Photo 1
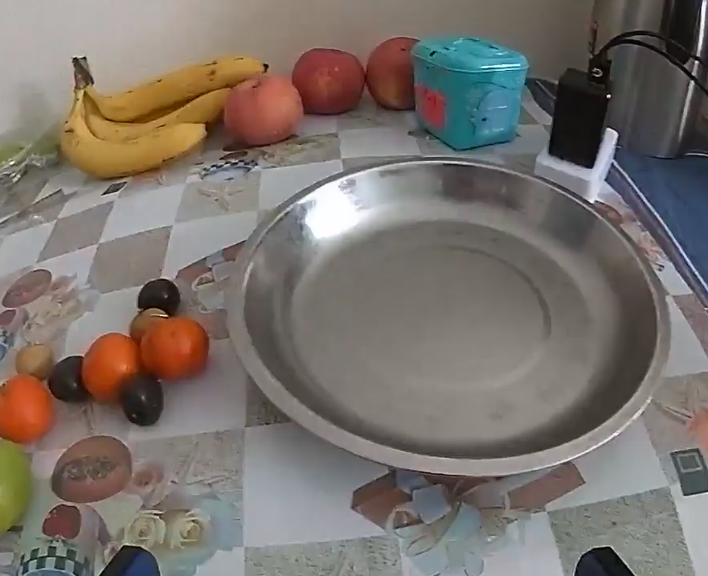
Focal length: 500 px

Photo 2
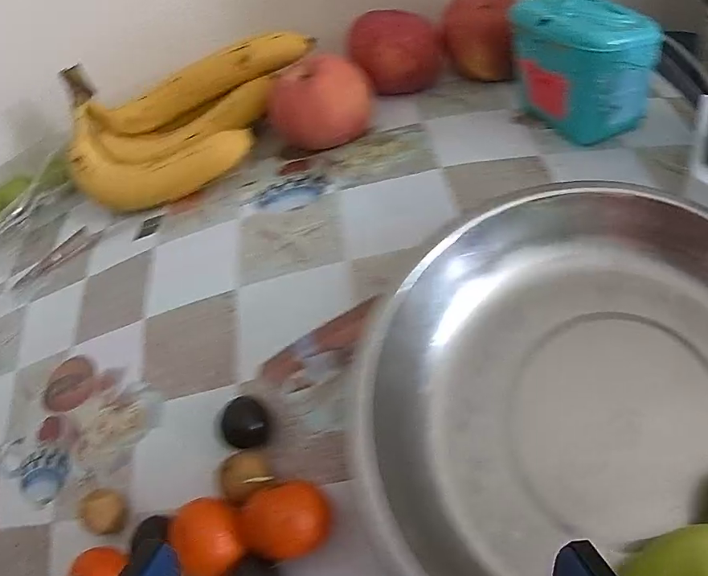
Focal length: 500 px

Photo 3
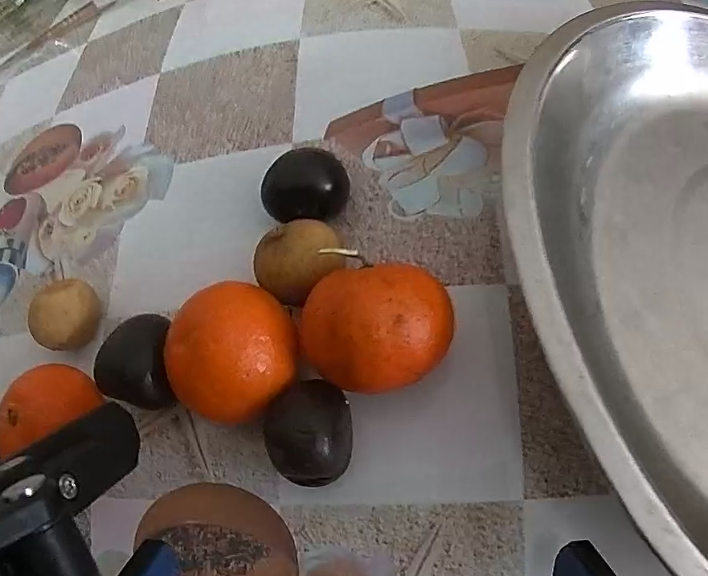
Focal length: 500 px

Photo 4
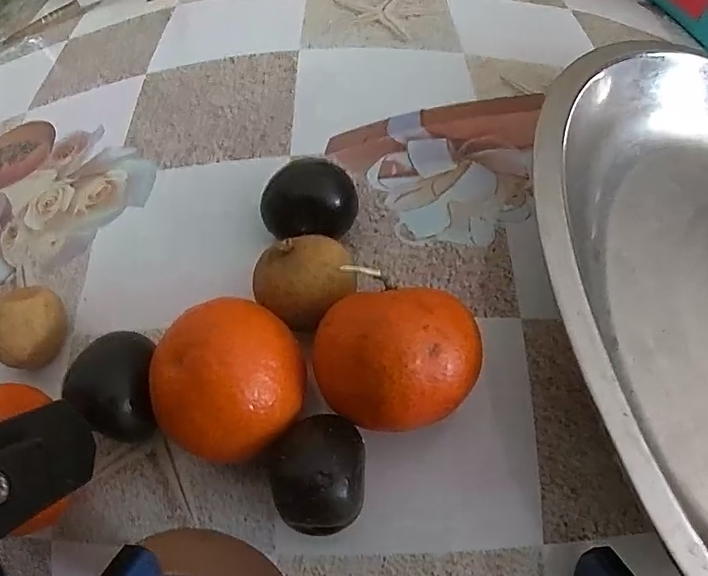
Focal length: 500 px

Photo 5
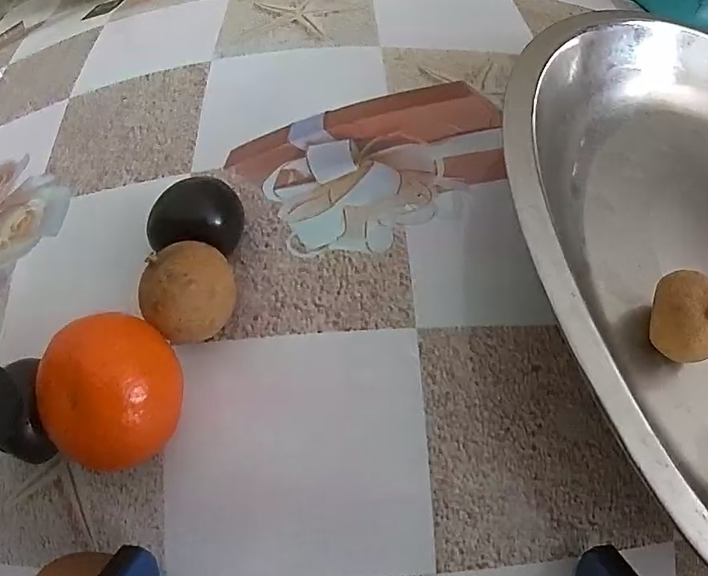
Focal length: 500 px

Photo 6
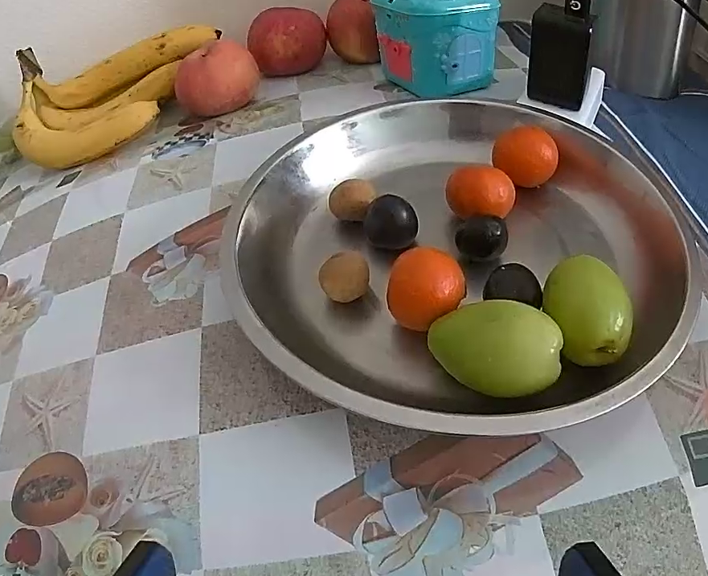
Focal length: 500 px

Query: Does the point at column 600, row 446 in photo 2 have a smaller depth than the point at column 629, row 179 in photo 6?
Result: Yes
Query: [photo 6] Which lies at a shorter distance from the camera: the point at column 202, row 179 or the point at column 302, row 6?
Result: The point at column 202, row 179
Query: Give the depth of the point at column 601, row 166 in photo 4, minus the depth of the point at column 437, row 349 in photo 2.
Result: -7.6 centimetres
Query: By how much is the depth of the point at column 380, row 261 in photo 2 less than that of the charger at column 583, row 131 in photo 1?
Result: 4.6 centimetres
